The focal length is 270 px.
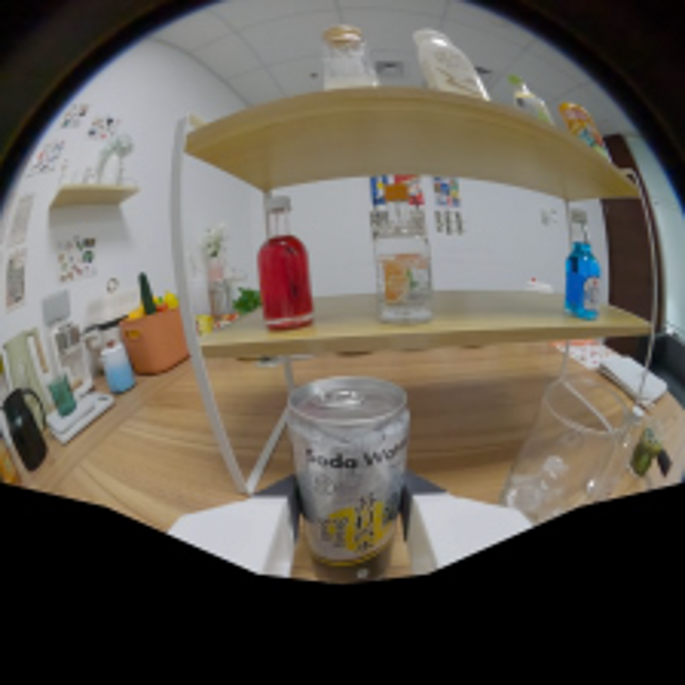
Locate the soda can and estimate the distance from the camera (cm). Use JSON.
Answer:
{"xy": [350, 472], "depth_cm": 9.2}

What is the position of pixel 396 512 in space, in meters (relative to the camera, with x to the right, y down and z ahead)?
(0.025, 0.080, 0.107)

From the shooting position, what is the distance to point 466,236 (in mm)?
1751

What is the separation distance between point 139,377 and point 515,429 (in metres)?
0.792

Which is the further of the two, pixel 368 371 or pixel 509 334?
pixel 368 371

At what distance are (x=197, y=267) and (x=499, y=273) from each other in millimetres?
2112

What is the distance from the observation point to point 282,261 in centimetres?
17.4

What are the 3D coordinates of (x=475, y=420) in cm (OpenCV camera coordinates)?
(17.4, 10.0, 31.1)

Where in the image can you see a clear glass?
(570, 444)

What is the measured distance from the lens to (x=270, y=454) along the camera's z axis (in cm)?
28.5

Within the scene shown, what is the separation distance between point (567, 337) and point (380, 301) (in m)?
0.149

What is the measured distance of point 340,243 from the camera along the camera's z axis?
1.873m

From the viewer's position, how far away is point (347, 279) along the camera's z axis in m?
1.955

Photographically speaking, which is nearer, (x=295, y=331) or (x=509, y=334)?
(x=509, y=334)

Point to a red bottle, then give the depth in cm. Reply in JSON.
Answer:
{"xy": [285, 279], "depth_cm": 17.7}

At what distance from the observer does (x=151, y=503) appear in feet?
0.620

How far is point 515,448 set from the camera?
24.3 centimetres

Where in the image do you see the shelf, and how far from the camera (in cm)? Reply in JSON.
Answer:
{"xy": [429, 319], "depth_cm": 17.9}

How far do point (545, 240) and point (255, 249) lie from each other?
245.9 cm

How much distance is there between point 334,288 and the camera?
1.988 metres
